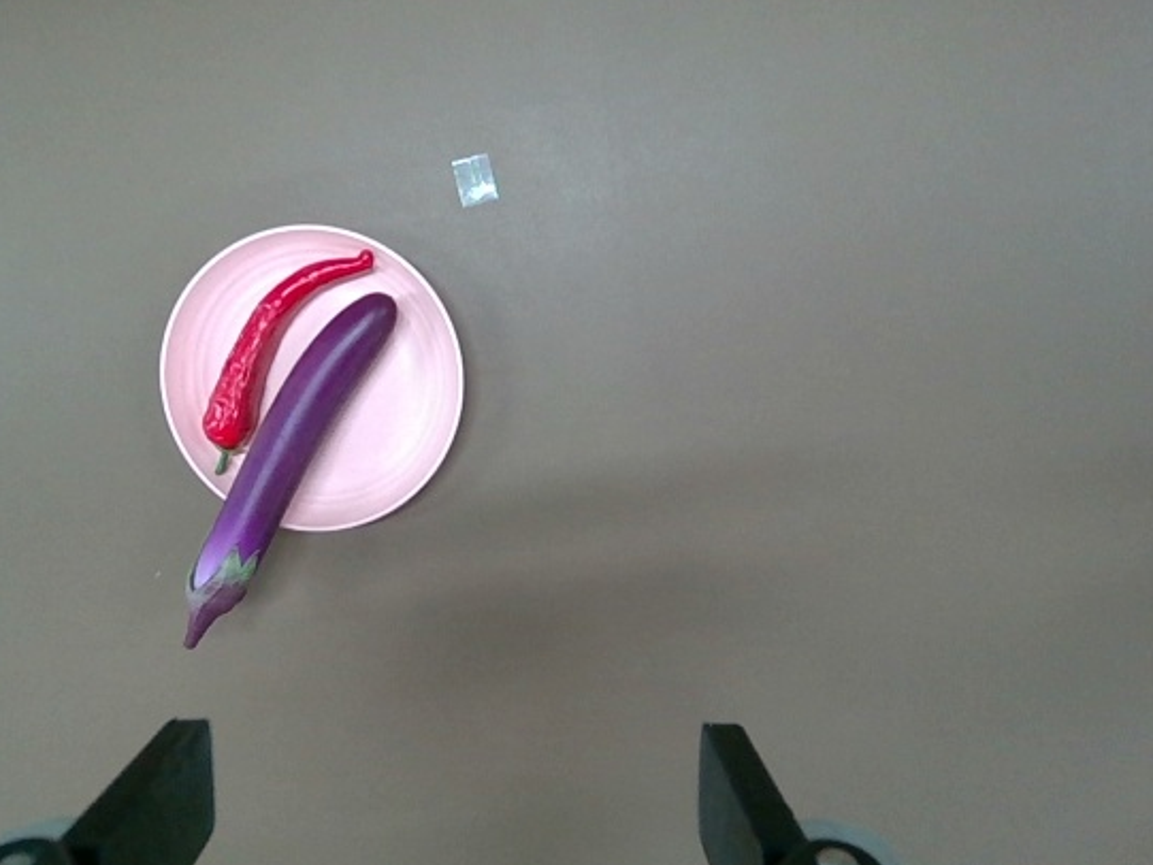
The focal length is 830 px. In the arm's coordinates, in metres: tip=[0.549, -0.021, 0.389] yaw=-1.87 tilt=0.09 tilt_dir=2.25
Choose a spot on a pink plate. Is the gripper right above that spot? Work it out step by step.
Pink plate: pixel (384, 450)
Spot straight below the gripper: (525, 426)
Error right in the image ≈ -0.094 m
Error up in the image ≈ -0.013 m
Image right, in the arm's axes = (cos(yaw), sin(yaw)) = (cos(-1.87), sin(-1.87)) = (-0.295, -0.956)
Image up, in the arm's axes = (-sin(yaw), cos(yaw)) = (0.956, -0.295)
Move = error right * image right + error up * image up = -0.094 * (-0.295, -0.956) + (-0.013) * (0.956, -0.295) = (0.015, 0.094) m
Goal = tip + move = (0.549, -0.021) + (0.015, 0.094) = (0.564, 0.073) m
Distance to move = sqrt(0.015^2 + 0.094^2) = 0.095 m
Lined up (within 0.02 m)? 0.095 >= 0.02, so no
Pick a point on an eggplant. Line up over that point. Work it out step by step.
Eggplant: pixel (342, 354)
Spot straight below the gripper: (525, 426)
Error right in the image ≈ -0.111 m
Error up in the image ≈ 0.054 m
Image right, in the arm's axes = (cos(yaw), sin(yaw)) = (cos(-1.87), sin(-1.87)) = (-0.295, -0.956)
Image up, in the arm's axes = (-sin(yaw), cos(yaw)) = (0.956, -0.295)
Move = error right * image right + error up * image up = -0.111 * (-0.295, -0.956) + 0.054 * (0.956, -0.295) = (0.084, 0.090) m
Goal = tip + move = (0.549, -0.021) + (0.084, 0.090) = (0.633, 0.069) m
Distance to move = sqrt(0.084^2 + 0.090^2) = 0.123 m
Lined up before the move (within 0.02 m)? 0.123 >= 0.02, so no
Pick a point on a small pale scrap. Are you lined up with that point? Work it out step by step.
Small pale scrap: pixel (474, 173)
Spot straight below the gripper: (525, 426)
Error right in the image ≈ -0.029 m
Error up in the image ≈ 0.167 m
Image right, in the arm's axes = (cos(yaw), sin(yaw)) = (cos(-1.87), sin(-1.87)) = (-0.295, -0.956)
Image up, in the arm's axes = (-sin(yaw), cos(yaw)) = (0.956, -0.295)
Move = error right * image right + error up * image up = -0.029 * (-0.295, -0.956) + 0.167 * (0.956, -0.295) = (0.168, -0.022) m
Goal = tip + move = (0.549, -0.021) + (0.168, -0.022) = (0.717, -0.043) m
Distance to move = sqrt(0.168^2 + (-0.022)^2) = 0.169 m
Lined up (within 0.02 m)? 0.169 >= 0.02, so no
